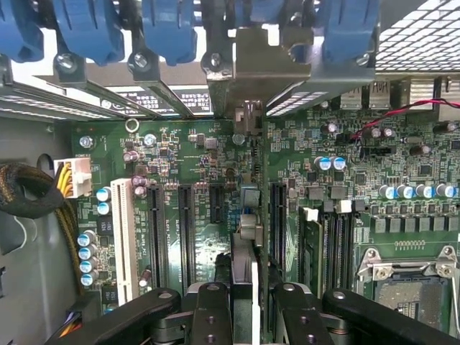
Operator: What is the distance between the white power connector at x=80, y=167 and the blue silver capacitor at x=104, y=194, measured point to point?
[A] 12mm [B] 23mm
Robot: [B]
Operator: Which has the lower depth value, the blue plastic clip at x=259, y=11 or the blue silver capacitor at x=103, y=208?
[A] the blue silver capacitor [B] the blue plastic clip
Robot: [B]
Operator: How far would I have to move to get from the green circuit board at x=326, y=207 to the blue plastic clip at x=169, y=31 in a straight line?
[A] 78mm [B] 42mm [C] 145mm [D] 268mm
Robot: [C]
